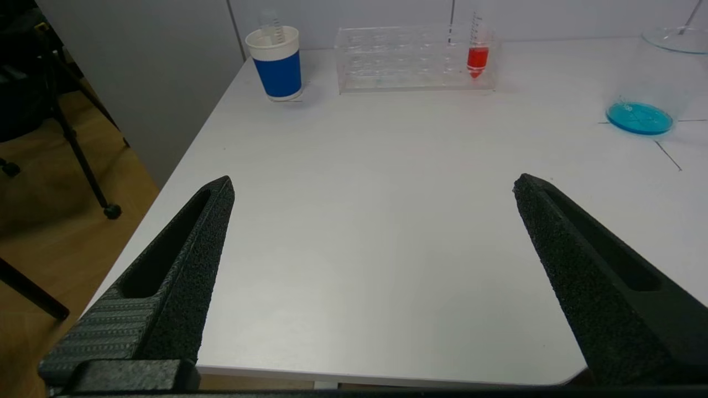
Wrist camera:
In the real scene, the black stand at x=82, y=161 and the spot at pixel x=41, y=255 are separated by 0.44 m, point to point.
With the spot at pixel x=389, y=154 set to zero depth, the black stand at x=82, y=161 sits at 1.18 m.
The camera's distance to the spot at pixel x=41, y=255 comes out to 1.49 m.
The z-distance from the camera to the spot at pixel x=295, y=215 is 0.39 m.
Of the spot at pixel x=508, y=275 and the spot at pixel x=212, y=93, the one sitting further away is the spot at pixel x=212, y=93.
